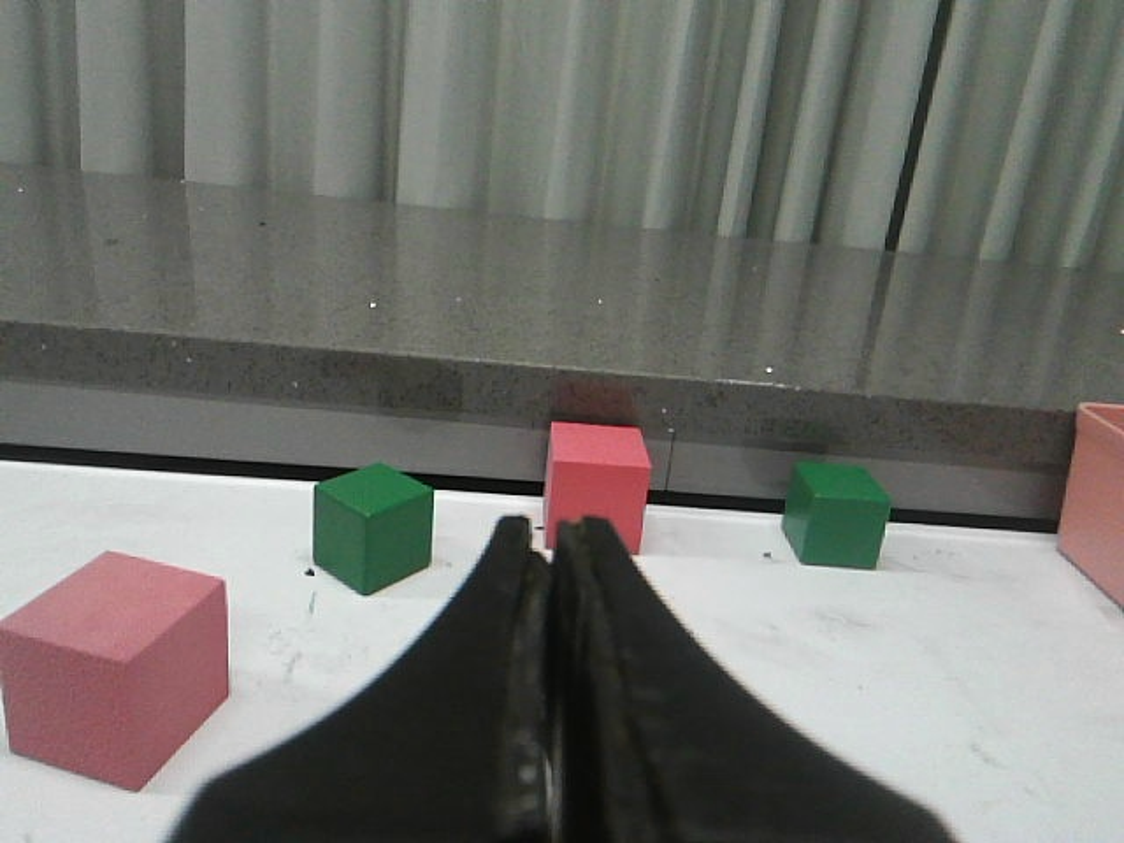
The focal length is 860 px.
[request] Which way, left or right, should the view swing so the shot moves off the green cube at pixel (373,513) and onto the pink cube at pixel (115,671)?
[reply] left
[request] If I nudge the green cube at pixel (373,513) closer to the pink cube at pixel (115,671), which way does it travel in the photo, left or right?
[reply] left
